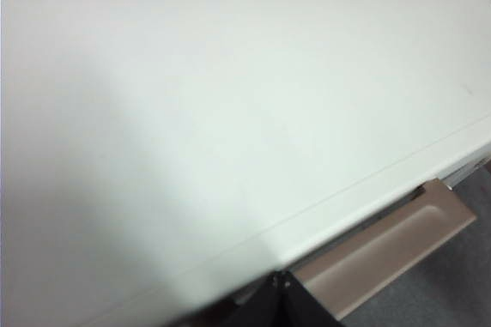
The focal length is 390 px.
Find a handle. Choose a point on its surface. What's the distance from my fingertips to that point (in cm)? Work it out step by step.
Where the fingertips would meet: pixel (284, 300), depth ≈ 12.3 cm
Handle: pixel (382, 250), depth ≈ 15.8 cm
Forward = object depth - fingertip depth = 15.8 - 12.3 = 3.5 cm
Right of the fingertips ≈ 4.0 cm
Down from the fingertips ≈ -1.2 cm
Distance = √(forward² + right² + down²) = √(3.5² + 4.0² + (-1.2)²) = 5.4 cm
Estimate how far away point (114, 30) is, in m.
0.16
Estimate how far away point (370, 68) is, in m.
0.20
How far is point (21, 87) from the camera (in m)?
0.14
